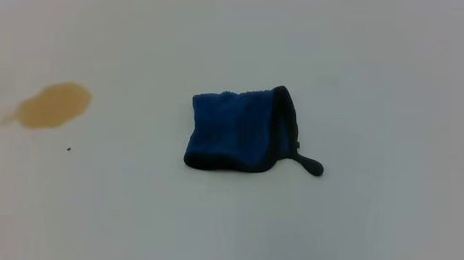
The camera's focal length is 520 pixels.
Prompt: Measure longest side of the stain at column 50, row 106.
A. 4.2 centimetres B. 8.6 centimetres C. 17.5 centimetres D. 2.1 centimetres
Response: B

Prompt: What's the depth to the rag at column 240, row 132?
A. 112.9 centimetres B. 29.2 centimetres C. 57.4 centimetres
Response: C

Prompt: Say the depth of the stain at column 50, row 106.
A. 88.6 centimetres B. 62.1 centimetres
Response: B

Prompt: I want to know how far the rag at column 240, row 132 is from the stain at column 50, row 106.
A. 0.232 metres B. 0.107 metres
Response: A

